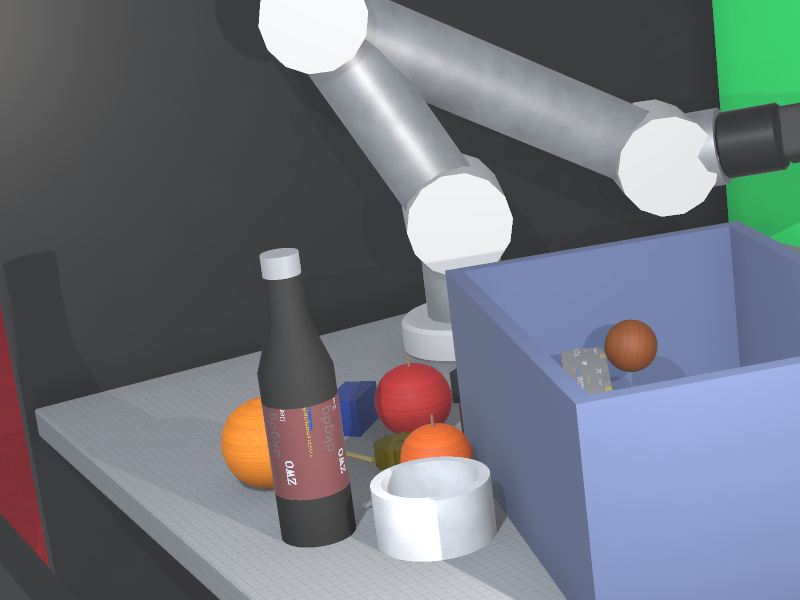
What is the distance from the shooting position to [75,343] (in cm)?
184.9

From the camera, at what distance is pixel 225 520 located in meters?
1.486

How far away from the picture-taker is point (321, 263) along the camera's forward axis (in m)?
1.959

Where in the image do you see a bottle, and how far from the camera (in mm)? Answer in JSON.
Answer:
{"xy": [301, 414], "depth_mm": 1380}

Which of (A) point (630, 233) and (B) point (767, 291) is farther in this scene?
(A) point (630, 233)

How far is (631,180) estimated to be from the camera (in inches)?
73.87

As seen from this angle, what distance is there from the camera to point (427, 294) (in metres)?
1.854

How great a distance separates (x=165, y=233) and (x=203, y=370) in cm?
15.1

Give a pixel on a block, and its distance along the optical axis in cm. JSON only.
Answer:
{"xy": [357, 407], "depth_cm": 163.7}

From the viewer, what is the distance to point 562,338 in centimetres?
152.8

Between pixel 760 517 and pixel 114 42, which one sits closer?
pixel 760 517

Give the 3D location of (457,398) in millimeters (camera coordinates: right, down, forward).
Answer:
(54, 93, 1696)

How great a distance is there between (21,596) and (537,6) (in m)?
1.221

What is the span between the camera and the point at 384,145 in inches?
70.15

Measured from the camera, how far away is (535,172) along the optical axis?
2.060 meters

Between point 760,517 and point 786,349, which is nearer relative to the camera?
point 760,517

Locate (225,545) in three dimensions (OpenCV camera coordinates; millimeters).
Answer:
(-139, 195, 1435)

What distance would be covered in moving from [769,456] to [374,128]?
707 millimetres

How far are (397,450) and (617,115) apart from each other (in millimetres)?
510
